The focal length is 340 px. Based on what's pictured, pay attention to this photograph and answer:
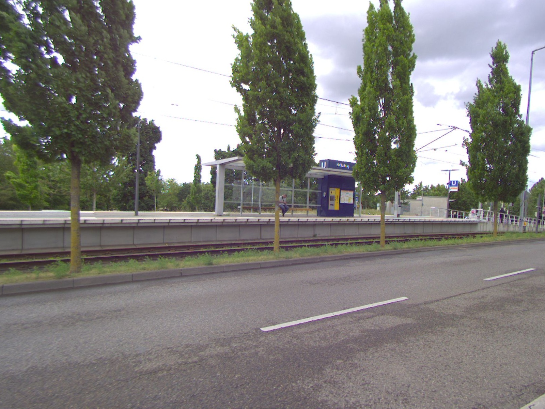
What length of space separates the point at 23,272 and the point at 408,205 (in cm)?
5263

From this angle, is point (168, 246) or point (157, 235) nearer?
point (168, 246)

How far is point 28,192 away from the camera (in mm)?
24422

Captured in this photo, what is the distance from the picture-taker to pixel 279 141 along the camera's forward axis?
390 inches

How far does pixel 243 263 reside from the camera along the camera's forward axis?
8111 millimetres

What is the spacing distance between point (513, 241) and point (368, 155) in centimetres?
955

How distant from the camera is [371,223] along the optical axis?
21670mm

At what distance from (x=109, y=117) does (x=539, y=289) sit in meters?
9.46

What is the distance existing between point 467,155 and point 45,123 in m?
20.8

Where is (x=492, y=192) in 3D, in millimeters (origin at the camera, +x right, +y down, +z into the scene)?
(12656, -651, 19306)

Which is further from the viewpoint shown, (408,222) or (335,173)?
(408,222)

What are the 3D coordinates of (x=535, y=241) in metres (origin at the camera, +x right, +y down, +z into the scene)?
(12.95, 1.75, 16.52)

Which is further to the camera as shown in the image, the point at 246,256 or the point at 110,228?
the point at 110,228

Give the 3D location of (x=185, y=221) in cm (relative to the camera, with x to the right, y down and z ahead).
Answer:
(-364, 69, 1400)

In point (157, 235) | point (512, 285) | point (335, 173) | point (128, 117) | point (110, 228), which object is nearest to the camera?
point (512, 285)

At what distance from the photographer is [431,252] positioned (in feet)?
37.9

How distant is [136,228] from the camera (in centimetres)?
1353

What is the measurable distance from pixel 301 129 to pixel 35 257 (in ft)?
28.8

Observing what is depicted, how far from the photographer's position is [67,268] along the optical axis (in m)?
7.32

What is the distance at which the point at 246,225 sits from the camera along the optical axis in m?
16.4

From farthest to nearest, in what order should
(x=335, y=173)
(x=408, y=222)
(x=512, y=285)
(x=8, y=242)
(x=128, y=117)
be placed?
(x=408, y=222)
(x=335, y=173)
(x=8, y=242)
(x=128, y=117)
(x=512, y=285)

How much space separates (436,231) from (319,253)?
17.3 m

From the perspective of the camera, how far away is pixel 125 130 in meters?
7.79
